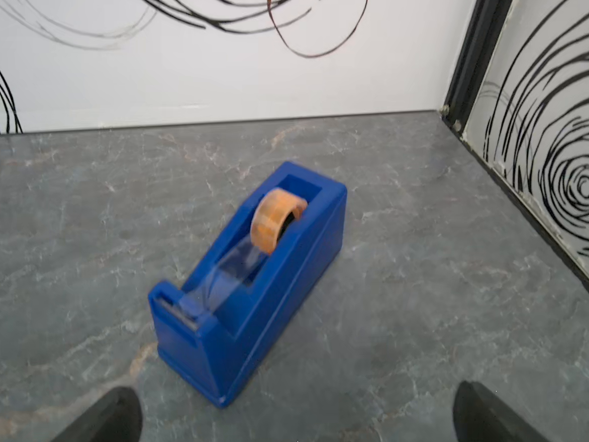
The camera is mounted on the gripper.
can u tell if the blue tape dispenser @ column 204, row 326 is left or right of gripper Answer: The blue tape dispenser @ column 204, row 326? left.
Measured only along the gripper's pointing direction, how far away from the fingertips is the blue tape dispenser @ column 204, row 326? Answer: The blue tape dispenser @ column 204, row 326 is 2.6 in ahead.
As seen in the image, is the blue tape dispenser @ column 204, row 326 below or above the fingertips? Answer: In the image, the blue tape dispenser @ column 204, row 326 is above the fingertips.
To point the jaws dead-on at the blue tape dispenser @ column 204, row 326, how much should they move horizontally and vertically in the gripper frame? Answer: It's 1.9 in to the left and 1.5 in down in the gripper's frame.
